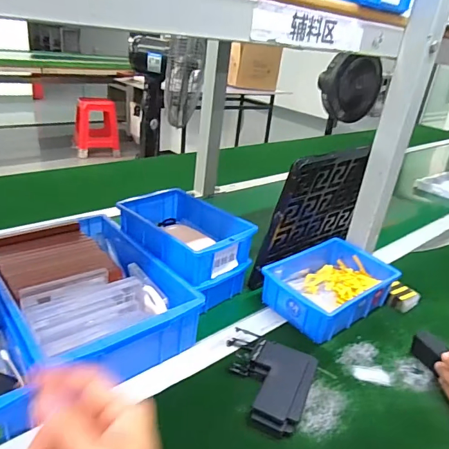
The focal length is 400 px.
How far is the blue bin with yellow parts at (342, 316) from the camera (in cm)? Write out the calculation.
Opposite edges: (262, 301), (400, 273)
True size ≈ 23.4 cm
Size in pixels = √((400 − 262)² + (301 − 273)²) = 141 px
Depth = focal length × true size ÷ size in pixels = 400 × 23.4 ÷ 141 = 66.4 cm
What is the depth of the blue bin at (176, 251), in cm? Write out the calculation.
Opposite edges: (116, 203), (244, 263)
True size ≈ 23.2 cm
Size in pixels = √((244 − 116)² + (263 − 203)²) = 141 px
Depth = focal length × true size ÷ size in pixels = 400 × 23.2 ÷ 141 = 65.8 cm
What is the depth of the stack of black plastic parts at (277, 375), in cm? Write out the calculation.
Opposite edges: (227, 342), (314, 377)
True size ≈ 11.7 cm
Size in pixels = √((314 − 227)² + (377 − 342)²) = 94 px
Depth = focal length × true size ÷ size in pixels = 400 × 11.7 ÷ 94 = 49.8 cm
